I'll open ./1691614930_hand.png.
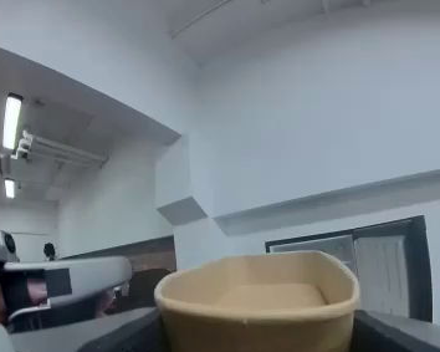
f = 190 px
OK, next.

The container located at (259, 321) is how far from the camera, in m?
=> 0.049 m or so.
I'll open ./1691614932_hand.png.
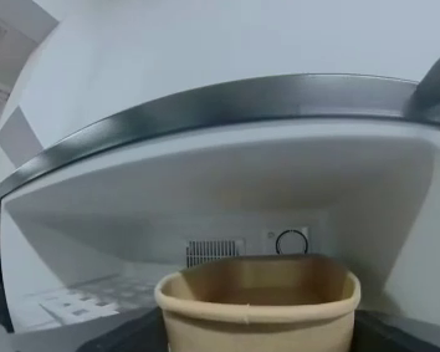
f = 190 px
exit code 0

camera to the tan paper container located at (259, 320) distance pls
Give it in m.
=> The depth is 0.048 m.
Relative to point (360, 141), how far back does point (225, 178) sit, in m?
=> Just about 0.050 m.
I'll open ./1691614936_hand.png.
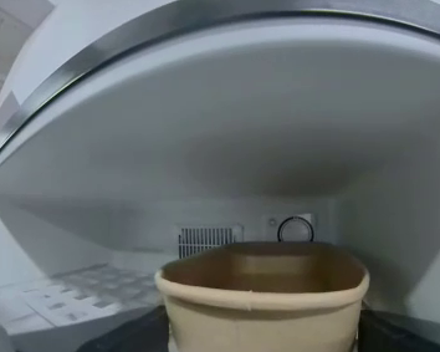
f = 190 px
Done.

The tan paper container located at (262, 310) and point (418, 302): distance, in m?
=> Just about 0.079 m.
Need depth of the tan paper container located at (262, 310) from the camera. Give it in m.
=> Estimated at 0.049 m.
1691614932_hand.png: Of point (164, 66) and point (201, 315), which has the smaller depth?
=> Point (201, 315) is in front.
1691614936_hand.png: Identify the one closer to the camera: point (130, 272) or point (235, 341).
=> I'd say point (235, 341).
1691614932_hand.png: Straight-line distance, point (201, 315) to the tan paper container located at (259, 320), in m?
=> Looks like 0.021 m.
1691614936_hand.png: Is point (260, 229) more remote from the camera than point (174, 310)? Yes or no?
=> yes
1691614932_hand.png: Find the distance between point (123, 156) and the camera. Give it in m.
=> The camera is 0.089 m from point (123, 156).
